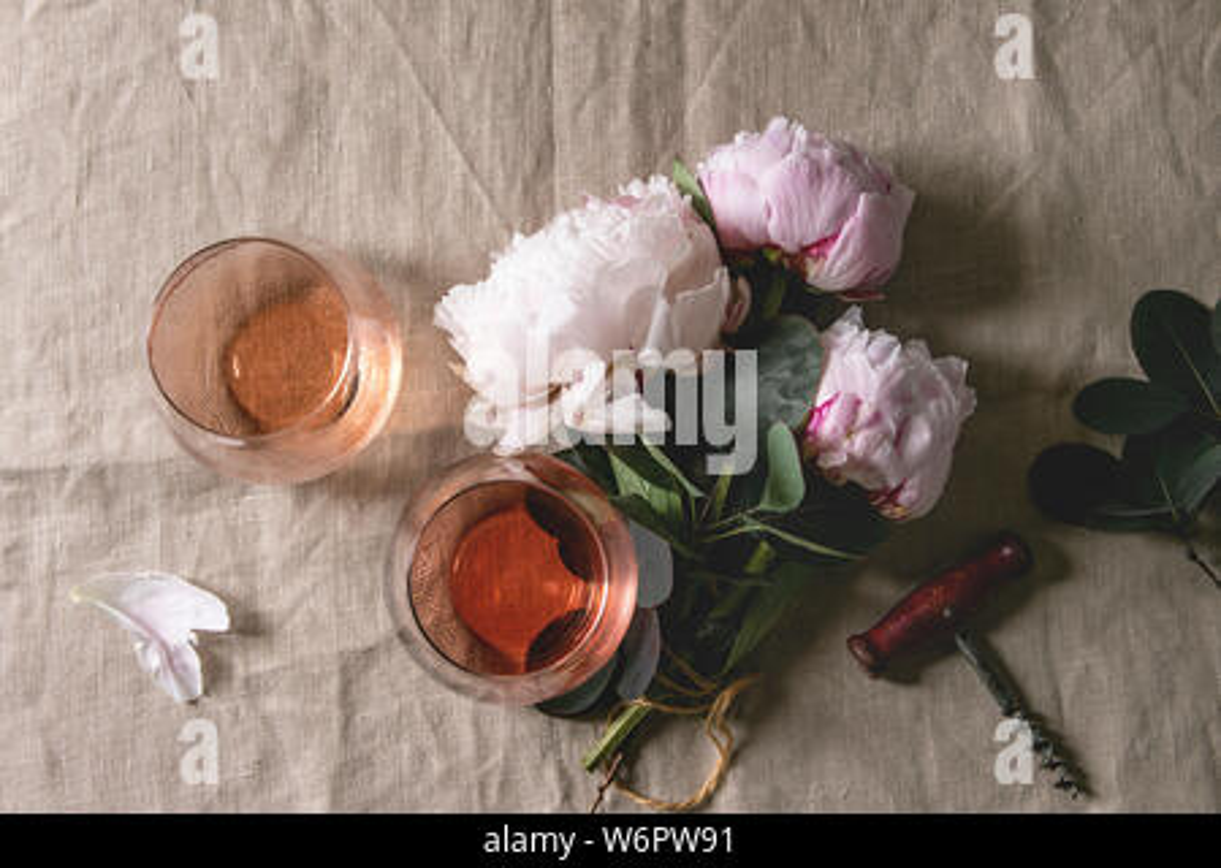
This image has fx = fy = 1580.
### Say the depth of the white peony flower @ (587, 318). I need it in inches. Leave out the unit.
21.1

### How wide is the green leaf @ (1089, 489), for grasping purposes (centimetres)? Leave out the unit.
3.0

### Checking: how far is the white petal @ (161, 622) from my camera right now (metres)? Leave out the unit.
0.639

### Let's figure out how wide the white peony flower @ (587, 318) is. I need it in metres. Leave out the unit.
0.103

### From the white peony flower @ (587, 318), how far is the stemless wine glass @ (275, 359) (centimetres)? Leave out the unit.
14.9

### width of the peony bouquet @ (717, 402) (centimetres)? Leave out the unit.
18.3

